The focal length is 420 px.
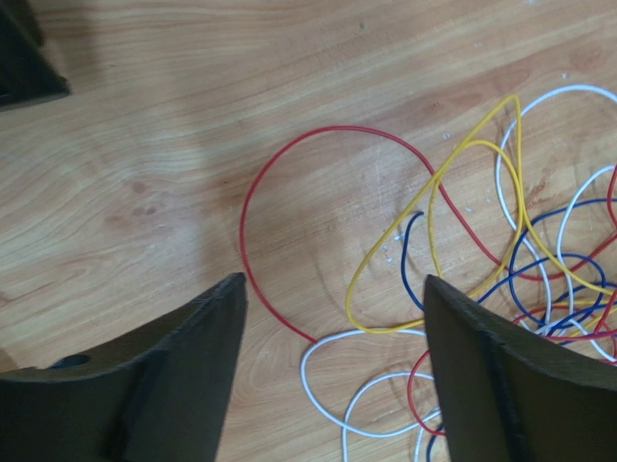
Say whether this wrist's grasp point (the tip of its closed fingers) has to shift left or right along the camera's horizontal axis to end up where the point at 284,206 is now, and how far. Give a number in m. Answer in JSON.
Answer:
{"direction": "left", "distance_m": 0.020}

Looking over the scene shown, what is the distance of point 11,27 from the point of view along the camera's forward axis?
0.429 ft

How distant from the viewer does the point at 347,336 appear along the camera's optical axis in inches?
8.48

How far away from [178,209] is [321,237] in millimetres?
67

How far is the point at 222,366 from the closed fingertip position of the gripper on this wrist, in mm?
49

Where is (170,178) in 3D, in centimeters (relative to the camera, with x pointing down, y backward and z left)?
(-2.4, -19.0, 6.1)

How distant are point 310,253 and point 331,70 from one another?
86mm

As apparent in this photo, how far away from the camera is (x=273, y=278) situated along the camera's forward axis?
20.5cm

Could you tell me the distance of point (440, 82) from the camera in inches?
7.69

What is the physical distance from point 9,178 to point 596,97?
280 mm

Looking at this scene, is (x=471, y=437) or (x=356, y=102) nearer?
(x=471, y=437)

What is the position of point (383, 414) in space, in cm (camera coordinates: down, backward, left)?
(10.2, -22.8, -4.2)

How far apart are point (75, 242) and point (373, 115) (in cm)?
14.7

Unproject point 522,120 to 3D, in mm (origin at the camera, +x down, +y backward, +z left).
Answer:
(-56, -204, -109)

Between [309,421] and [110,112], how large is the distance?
0.179 meters

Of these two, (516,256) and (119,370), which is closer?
(119,370)

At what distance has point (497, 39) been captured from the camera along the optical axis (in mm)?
194

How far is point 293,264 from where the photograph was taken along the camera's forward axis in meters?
0.205

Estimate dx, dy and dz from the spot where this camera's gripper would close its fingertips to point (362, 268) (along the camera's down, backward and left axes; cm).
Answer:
(-0.1, -6.0, -1.8)

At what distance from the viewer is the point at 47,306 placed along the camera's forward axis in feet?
0.642

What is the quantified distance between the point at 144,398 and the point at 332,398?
0.545 ft

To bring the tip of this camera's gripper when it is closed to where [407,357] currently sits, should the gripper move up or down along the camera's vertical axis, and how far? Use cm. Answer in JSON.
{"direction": "down", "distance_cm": 4.8}

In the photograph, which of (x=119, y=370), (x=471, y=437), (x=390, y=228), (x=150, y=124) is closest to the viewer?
(x=119, y=370)

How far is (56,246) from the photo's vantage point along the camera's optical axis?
0.626ft

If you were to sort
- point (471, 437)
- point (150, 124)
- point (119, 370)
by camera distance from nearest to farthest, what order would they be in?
point (119, 370) → point (471, 437) → point (150, 124)

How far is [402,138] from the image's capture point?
0.651 feet

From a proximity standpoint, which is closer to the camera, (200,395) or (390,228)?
(200,395)
